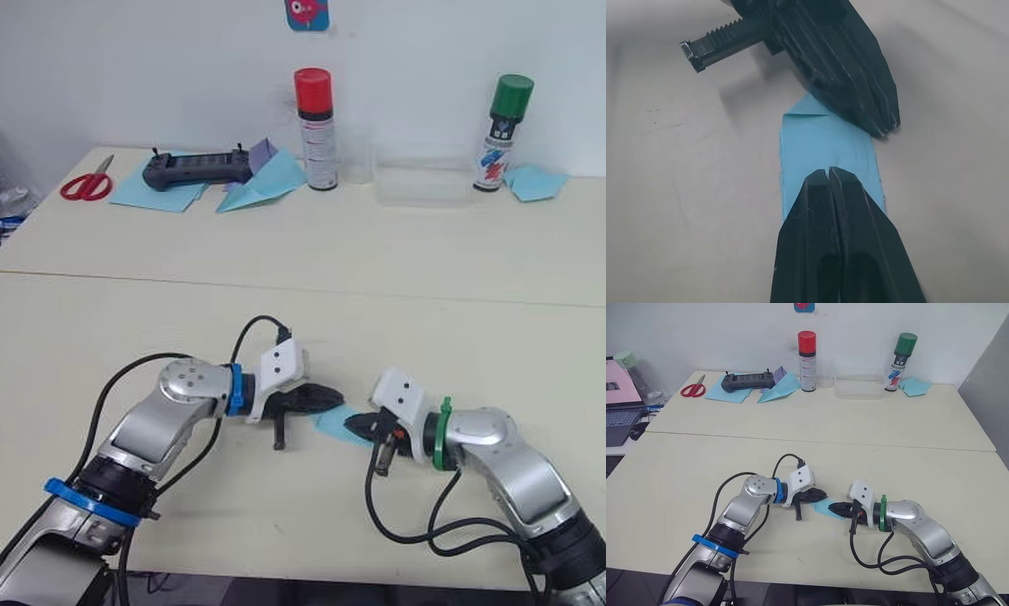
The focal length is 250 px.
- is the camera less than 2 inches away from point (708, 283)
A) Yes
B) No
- B
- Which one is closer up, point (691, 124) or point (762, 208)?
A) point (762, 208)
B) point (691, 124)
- A
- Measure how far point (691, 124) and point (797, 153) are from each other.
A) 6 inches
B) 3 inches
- B
